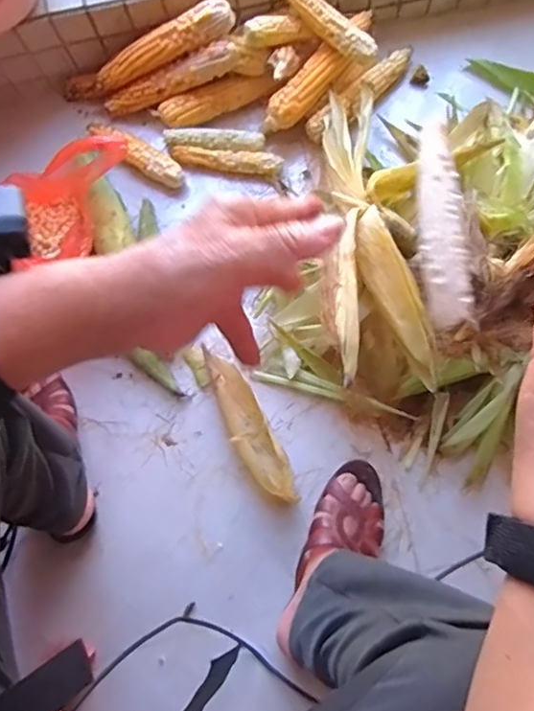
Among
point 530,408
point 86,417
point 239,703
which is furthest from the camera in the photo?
point 86,417

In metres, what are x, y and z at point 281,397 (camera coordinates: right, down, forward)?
(0.020, 0.055, 0.731)

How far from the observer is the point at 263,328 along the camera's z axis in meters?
0.736

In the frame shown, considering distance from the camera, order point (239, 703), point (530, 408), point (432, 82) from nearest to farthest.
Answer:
1. point (530, 408)
2. point (239, 703)
3. point (432, 82)

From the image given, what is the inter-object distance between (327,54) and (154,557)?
71.1cm

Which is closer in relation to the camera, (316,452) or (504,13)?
(316,452)

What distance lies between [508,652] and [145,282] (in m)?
0.212

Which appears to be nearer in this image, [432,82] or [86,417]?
[86,417]

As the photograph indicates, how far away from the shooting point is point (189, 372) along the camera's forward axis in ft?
2.445

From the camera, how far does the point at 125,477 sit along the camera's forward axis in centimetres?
72.4

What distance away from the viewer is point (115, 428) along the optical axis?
2.430ft

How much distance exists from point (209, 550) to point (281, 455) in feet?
0.492

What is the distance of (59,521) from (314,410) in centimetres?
32.4

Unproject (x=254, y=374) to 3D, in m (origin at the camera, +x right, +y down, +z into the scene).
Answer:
(-0.015, 0.024, 0.732)

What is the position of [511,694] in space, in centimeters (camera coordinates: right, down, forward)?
(9.0, 12.5, 20.3)

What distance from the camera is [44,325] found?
24.8cm

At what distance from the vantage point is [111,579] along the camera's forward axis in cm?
69.5

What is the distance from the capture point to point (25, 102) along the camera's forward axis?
0.853 m

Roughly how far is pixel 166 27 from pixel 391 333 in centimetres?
51.5

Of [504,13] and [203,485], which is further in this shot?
[504,13]

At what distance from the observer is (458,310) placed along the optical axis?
0.492 metres

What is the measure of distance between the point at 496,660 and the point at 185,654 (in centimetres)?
55.0

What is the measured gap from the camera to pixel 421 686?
0.283 m
